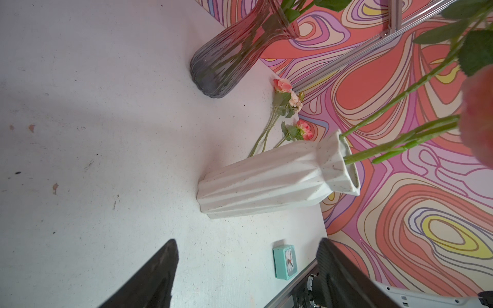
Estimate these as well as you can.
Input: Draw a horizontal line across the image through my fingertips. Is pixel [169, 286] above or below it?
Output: below
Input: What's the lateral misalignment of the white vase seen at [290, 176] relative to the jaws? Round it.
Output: right: 0.05 m
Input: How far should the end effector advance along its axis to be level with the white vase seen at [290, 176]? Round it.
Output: 0.10 m
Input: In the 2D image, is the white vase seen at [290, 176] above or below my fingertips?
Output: above
